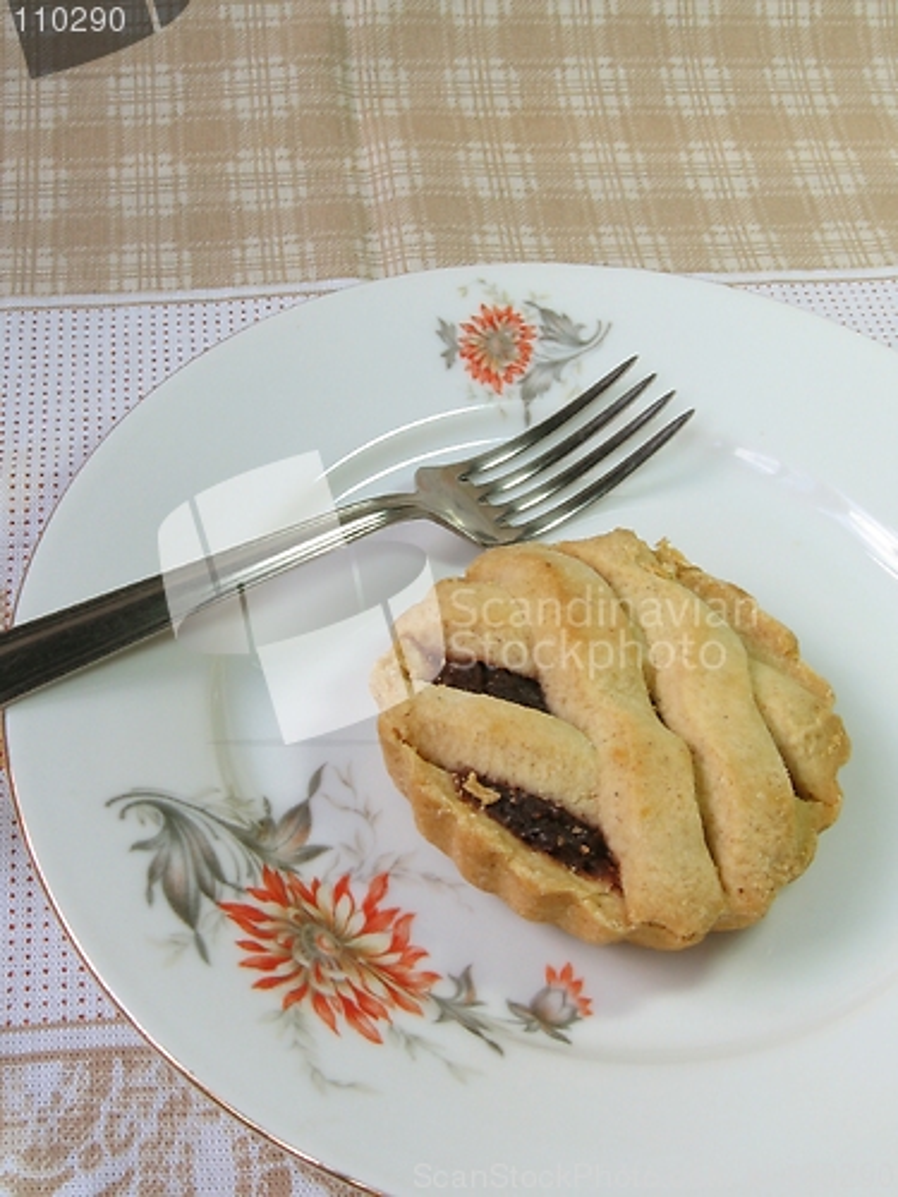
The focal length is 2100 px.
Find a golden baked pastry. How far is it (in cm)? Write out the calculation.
Position in the image: (611, 740)
Endpoints: (396, 640), (817, 831)
Apparent span = √((817 - 396)² + (831 - 640)²) = 462 px
True span ≈ 8.0 cm
Distance from the camera = focal length × true span / apparent span = 2100 × 8.0 / 462 = 36.4 cm
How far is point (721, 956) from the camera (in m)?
0.359
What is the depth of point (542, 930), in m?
0.361
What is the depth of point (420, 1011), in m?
0.347
